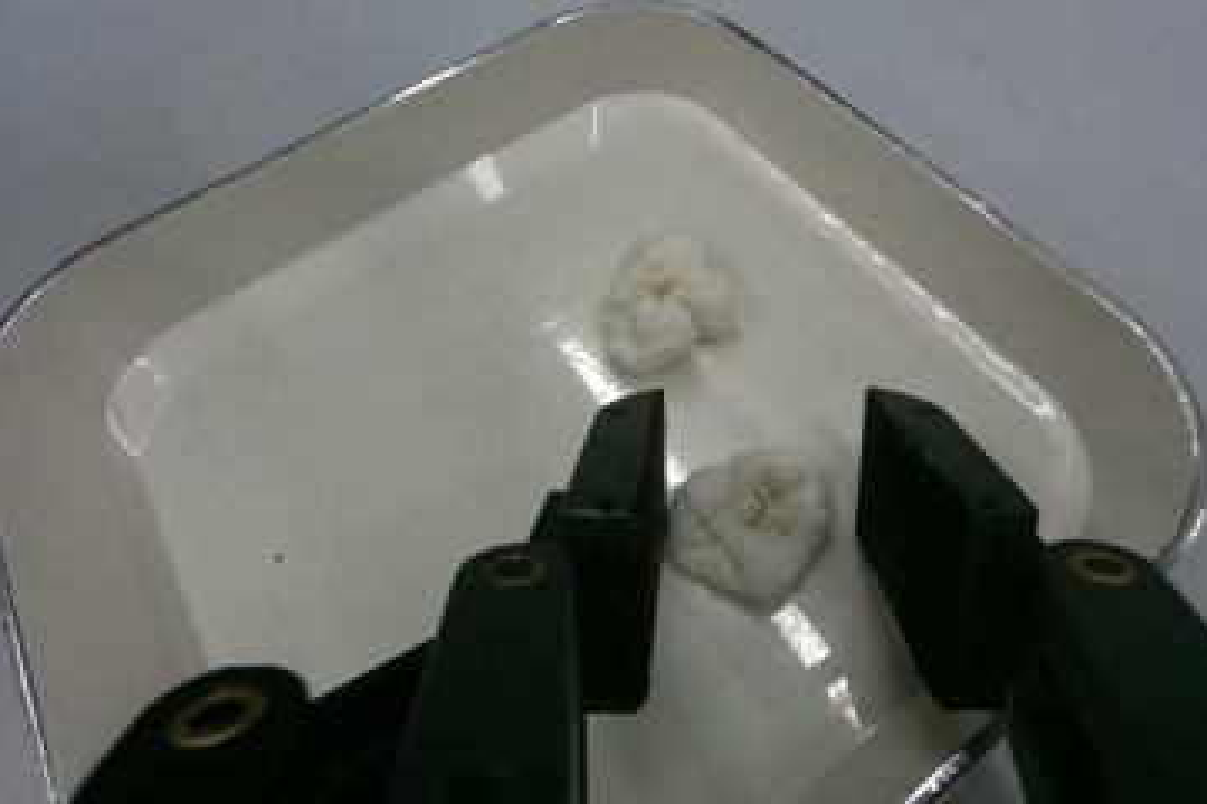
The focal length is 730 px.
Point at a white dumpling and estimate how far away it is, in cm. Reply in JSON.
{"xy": [749, 510], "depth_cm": 10.5}
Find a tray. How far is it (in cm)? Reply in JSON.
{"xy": [306, 376], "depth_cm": 13.2}
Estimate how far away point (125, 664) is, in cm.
10.5
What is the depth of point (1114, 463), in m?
0.107
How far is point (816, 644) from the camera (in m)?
0.102
